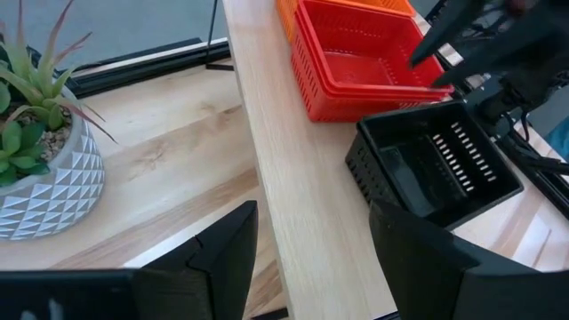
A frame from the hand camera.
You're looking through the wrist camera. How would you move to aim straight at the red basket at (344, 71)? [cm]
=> Right 5.9 centimetres and up 4.0 centimetres
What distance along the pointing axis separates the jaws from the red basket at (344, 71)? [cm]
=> 27.3 centimetres
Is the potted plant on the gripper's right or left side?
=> Left
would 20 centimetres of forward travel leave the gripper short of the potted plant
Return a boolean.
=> False
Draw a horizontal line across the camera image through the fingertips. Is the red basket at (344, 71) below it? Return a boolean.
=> False
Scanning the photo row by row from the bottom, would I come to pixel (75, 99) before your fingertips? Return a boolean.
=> False
